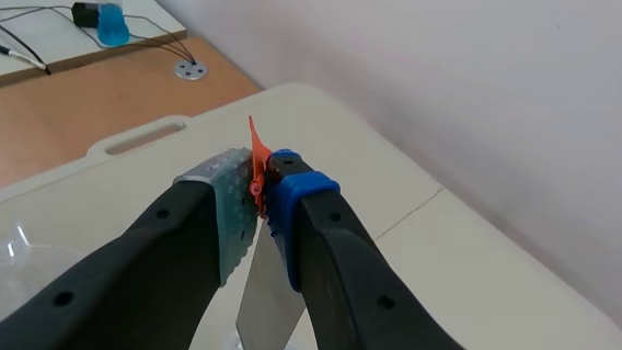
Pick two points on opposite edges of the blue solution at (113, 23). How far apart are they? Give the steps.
Physical size ≈ 9.0 cm
Edge pixels: (113, 3), (113, 45)
Apparent size = 45 - 3 = 42 px
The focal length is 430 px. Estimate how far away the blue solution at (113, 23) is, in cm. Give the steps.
Depth = focal length * physical size / apparent size = 430 * 9.0 / 42 = 92.1 cm
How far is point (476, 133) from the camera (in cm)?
64.4
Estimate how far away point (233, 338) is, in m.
0.372
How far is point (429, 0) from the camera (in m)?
0.615
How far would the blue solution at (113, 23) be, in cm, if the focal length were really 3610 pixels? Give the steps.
Depth = focal length * physical size / apparent size = 3610 * 9.0 / 42 = 773.6 cm
